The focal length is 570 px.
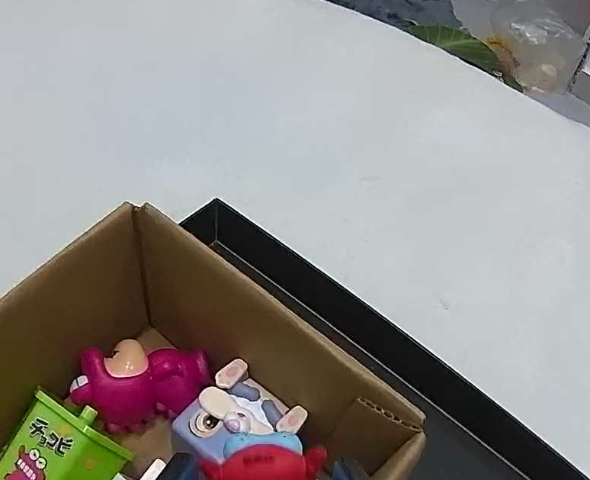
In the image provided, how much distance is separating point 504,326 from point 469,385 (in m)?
0.08

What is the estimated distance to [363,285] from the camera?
0.36m

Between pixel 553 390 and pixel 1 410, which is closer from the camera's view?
pixel 1 410

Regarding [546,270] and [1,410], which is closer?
[1,410]

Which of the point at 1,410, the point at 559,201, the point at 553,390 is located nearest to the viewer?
the point at 1,410

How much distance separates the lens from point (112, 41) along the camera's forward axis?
48.9cm

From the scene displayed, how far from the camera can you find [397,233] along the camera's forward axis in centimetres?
38.4

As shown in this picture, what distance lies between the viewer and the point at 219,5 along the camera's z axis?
538mm

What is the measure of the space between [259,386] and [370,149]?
234mm

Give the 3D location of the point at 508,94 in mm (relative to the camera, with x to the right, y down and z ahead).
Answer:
(200, -142, 499)

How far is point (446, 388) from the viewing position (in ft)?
0.96

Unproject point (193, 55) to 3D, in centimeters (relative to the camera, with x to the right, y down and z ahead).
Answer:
(-8.7, -16.6, 48.1)

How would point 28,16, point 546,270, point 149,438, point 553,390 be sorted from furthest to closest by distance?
point 28,16 → point 546,270 → point 553,390 → point 149,438

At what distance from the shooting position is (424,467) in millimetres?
283

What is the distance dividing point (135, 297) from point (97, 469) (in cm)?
8.7

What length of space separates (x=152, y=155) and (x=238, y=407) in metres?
0.23

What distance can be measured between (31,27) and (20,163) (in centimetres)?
20.5

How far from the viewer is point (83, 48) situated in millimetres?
481

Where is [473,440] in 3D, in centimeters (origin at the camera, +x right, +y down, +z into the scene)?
(10.2, 10.9, 29.4)

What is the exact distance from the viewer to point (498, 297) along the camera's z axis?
36.1 centimetres

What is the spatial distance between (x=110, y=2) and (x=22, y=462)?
48.2cm

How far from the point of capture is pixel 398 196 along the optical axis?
0.40 metres

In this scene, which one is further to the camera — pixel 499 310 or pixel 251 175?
pixel 251 175
